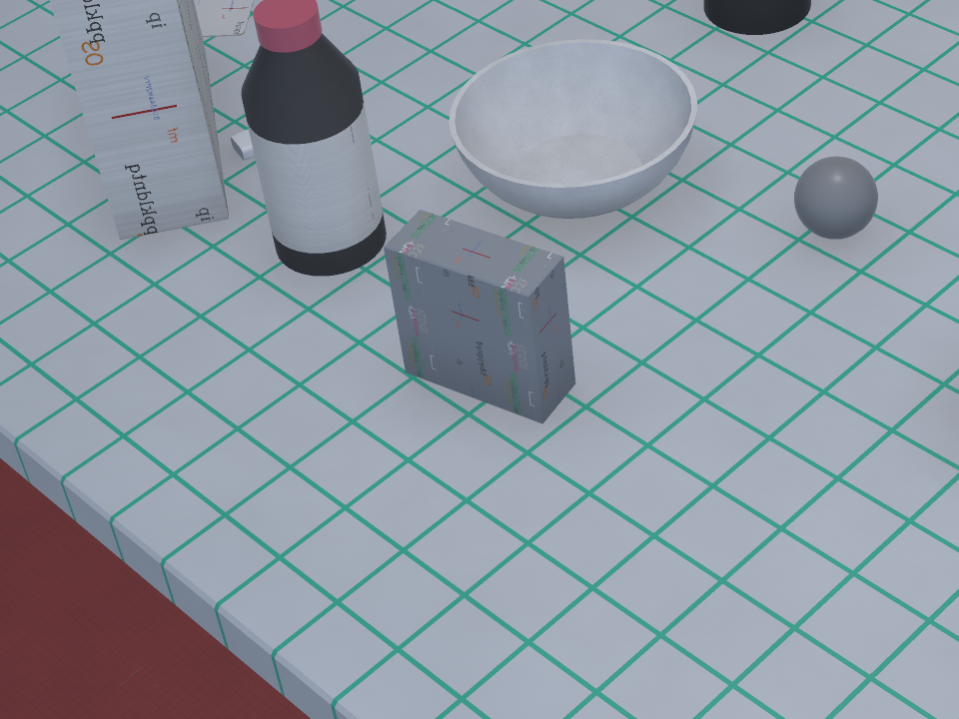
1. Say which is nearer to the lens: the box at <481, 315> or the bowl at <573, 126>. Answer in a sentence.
That's the box.
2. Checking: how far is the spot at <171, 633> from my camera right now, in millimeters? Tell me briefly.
1646 mm.
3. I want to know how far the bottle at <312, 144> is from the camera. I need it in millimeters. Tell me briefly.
Roughly 922 mm from the viewpoint.
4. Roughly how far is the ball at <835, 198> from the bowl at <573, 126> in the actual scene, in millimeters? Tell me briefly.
164 mm
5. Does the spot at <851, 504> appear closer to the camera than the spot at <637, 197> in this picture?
Yes.
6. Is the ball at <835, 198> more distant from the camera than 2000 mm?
No.
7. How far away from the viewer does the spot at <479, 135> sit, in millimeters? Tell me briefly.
Roughly 1010 mm from the viewpoint.
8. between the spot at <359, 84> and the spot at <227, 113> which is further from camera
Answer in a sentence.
The farther one is the spot at <227, 113>.
